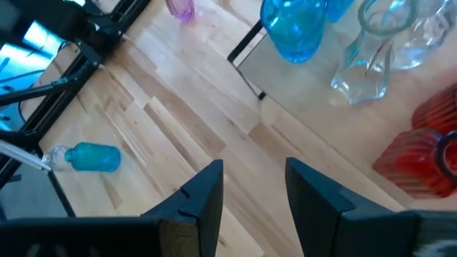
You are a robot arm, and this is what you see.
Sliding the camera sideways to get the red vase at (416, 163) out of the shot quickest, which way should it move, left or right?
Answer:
Left.
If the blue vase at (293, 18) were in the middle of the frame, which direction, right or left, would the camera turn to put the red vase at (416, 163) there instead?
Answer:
Right.
